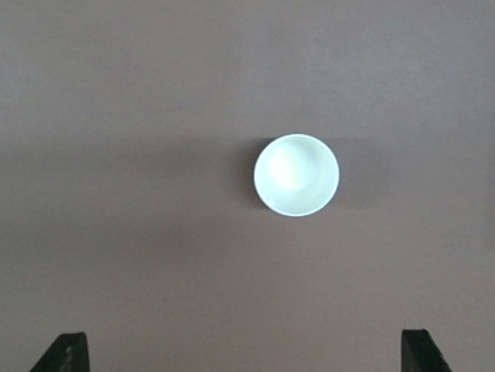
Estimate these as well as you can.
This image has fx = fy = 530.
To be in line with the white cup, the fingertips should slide 3.2 centimetres right.
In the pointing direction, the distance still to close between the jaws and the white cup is 39.7 centimetres.
